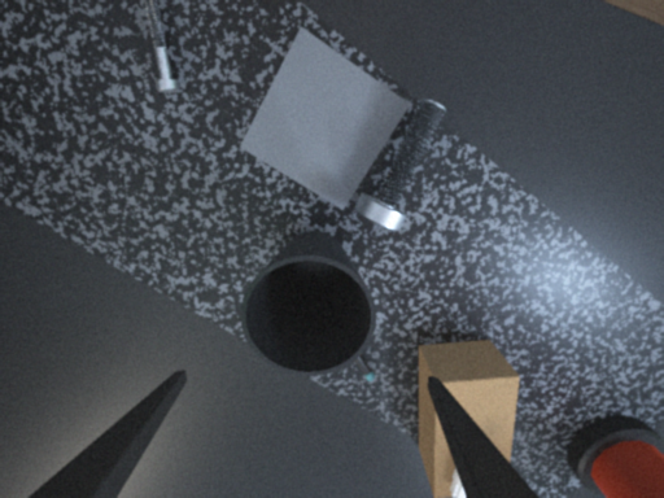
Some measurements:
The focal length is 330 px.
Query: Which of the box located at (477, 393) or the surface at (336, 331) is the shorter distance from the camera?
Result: the surface at (336, 331)
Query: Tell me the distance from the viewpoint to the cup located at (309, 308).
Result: roughly 25.8cm
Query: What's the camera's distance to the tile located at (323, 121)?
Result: roughly 24.4cm
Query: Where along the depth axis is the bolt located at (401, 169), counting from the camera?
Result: roughly 23.4cm
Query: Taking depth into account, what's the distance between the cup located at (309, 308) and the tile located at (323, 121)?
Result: roughly 14.2cm
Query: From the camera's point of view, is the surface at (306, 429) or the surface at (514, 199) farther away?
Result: the surface at (306, 429)
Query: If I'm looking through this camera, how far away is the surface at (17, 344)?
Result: roughly 30.0cm
